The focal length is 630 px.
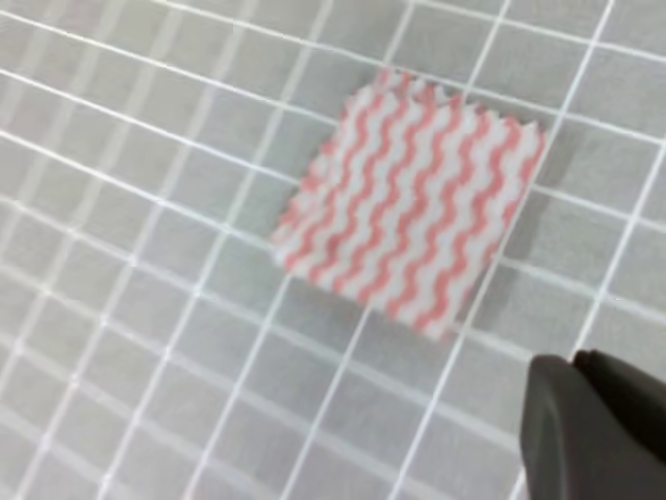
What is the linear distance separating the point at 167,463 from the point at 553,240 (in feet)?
0.726

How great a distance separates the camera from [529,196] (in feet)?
0.976

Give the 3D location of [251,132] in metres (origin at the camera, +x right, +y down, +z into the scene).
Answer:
(-0.040, -0.076, 0.353)

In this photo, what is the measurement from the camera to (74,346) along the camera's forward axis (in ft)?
1.192

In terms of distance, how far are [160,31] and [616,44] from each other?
25.5 centimetres

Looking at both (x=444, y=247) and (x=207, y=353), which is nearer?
(x=444, y=247)

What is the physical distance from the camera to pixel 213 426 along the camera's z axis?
1.066 feet

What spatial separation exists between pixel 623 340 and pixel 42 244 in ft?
1.056

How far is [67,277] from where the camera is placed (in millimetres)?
375

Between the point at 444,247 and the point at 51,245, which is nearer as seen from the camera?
the point at 444,247

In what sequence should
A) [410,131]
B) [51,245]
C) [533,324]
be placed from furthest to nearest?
[51,245] → [410,131] → [533,324]

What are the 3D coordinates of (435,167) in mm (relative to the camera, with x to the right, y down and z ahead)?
(56, -50, 313)

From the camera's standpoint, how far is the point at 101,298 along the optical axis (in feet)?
1.194

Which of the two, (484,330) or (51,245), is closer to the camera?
(484,330)

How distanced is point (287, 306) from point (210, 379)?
0.056 m

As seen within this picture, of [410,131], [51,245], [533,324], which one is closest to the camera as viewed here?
[533,324]

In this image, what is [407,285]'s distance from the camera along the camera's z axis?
302mm

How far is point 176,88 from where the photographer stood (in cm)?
37.5

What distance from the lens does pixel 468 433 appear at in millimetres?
285

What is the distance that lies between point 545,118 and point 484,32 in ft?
0.184

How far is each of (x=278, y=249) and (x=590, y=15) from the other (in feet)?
0.622

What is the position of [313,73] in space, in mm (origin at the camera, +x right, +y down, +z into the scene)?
(-5, -107, 347)

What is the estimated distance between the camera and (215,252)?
1.135ft
